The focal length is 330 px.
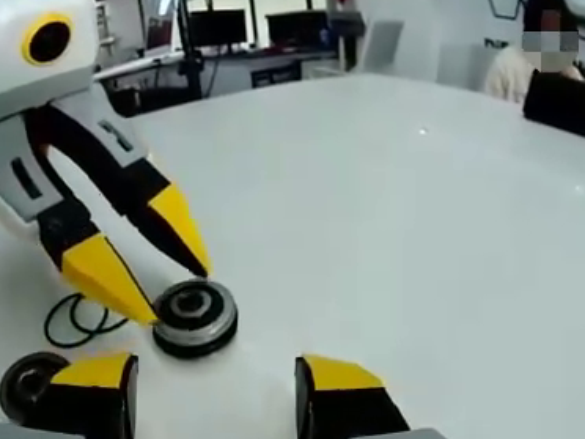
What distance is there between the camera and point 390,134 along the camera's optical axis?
0.455 metres

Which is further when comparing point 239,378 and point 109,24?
point 109,24

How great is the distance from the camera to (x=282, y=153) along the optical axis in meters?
0.384

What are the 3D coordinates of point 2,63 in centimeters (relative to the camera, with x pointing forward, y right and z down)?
(8.7, -11.7, -6.5)

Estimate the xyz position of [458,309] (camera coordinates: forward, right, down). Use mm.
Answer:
(177, 101, 54)

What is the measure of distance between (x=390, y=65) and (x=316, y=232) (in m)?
1.862

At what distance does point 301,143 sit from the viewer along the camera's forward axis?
0.413 m

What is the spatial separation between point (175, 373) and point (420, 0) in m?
2.438

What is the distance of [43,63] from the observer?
10.6 centimetres

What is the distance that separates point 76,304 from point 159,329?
73mm

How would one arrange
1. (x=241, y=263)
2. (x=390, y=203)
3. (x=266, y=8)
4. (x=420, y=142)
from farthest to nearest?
(x=266, y=8)
(x=420, y=142)
(x=390, y=203)
(x=241, y=263)

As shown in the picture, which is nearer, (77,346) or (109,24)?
(77,346)

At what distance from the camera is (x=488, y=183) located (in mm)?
321

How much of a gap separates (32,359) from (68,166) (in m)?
0.342

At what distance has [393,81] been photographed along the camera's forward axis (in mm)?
920

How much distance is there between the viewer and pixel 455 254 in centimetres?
22.1

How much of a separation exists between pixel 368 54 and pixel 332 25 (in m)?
0.679

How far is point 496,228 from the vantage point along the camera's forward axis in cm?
24.7

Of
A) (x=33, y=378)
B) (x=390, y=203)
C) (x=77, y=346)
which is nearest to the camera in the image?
(x=33, y=378)

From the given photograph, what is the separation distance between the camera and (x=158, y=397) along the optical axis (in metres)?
0.126

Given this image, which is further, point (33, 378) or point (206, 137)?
point (206, 137)

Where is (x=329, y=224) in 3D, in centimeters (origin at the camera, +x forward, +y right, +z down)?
(25.5, 2.8, 0.4)

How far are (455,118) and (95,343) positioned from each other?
632 millimetres
